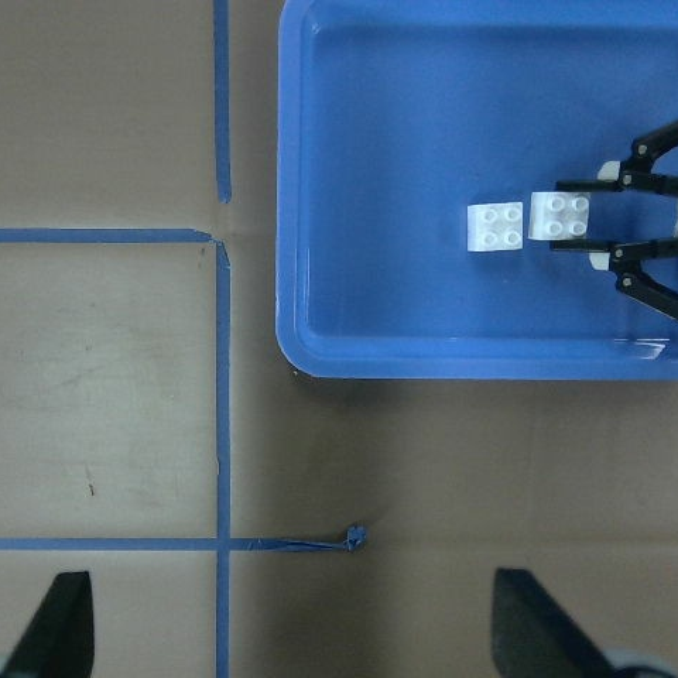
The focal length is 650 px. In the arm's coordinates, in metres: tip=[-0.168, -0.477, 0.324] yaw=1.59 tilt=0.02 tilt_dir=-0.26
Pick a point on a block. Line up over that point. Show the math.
Block: pixel (497, 222)
Spot straight below the gripper: (267, 362)
Error right in the image ≈ 0.160 m
Error up in the image ≈ 0.097 m
Image right, in the arm's axes = (cos(yaw), sin(yaw)) = (cos(1.59), sin(1.59)) = (-0.019, 1.000)
Image up, in the arm's axes = (-sin(yaw), cos(yaw)) = (-1.000, -0.019)
Move = error right · image right + error up · image up = 0.160 · (-0.019, 1.000) + 0.097 · (-1.000, -0.019) = (-0.100, 0.158) m
Goal = tip + move = (-0.168, -0.477) + (-0.100, 0.158) = (-0.268, -0.319) m
Length of the move = √((-0.100)² + 0.158²) = 0.187 m
Already lined up (within 0.02 m)? 0.187 ≥ 0.02, so no
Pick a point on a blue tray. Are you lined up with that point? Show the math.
Blue tray: pixel (425, 109)
Spot straight below the gripper: (267, 362)
Error right in the image ≈ 0.114 m
Error up in the image ≈ 0.177 m
Image right, in the arm's axes = (cos(yaw), sin(yaw)) = (cos(1.59), sin(1.59)) = (-0.019, 1.000)
Image up, in the arm's axes = (-sin(yaw), cos(yaw)) = (-1.000, -0.019)
Move = error right · image right + error up · image up = 0.114 · (-0.019, 1.000) + 0.177 · (-1.000, -0.019) = (-0.179, 0.111) m
Goal = tip + move = (-0.168, -0.477) + (-0.179, 0.111) = (-0.347, -0.366) m
Length of the move = √((-0.179)² + 0.111²) = 0.211 m
Lined up (within 0.02 m)? 0.211 ≥ 0.02, so no
